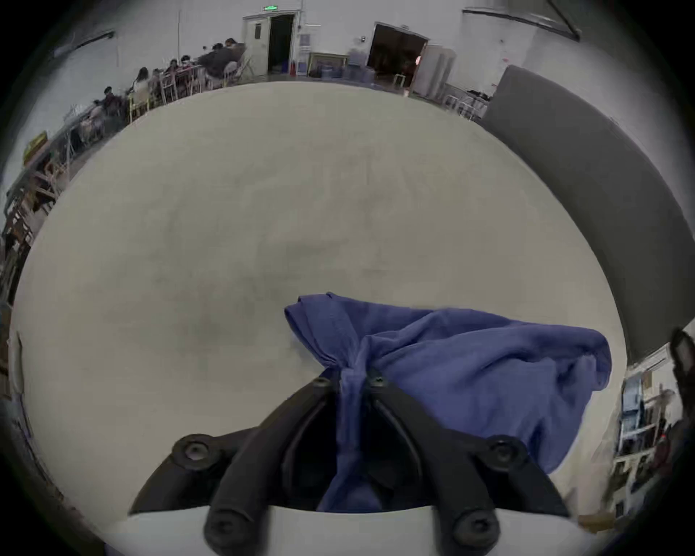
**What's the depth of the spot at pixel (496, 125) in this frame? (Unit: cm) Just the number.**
73

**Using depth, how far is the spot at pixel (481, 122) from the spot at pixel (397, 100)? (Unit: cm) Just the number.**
60

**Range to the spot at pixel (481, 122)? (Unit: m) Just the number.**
0.82

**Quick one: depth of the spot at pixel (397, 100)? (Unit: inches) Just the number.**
27

